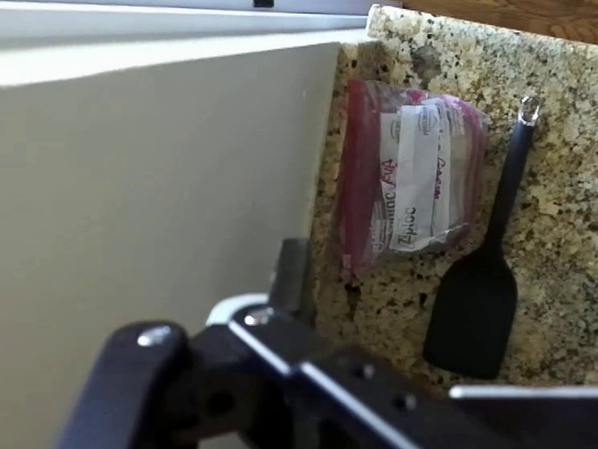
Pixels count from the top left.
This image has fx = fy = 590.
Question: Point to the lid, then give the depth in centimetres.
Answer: I can't tell, because I don't see any lid.

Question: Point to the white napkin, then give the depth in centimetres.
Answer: This image doesn't seem to have a white napkin in it.

Question: Give me the range from the camera to the spot at pixel (96, 307). Report lengths in centimetres. Reply in plain English.
Answer: Somewhere near 32 centimeters.

Question: Estimate the camera's range to the black spatula. Report lengths in centimetres. Reply in plain English.
Answer: Looks like 72 centimeters.

Question: Where in the image do you see the plastic bag, and how far from the camera (in centimetres)?
Answer: (411, 173), 63 centimeters

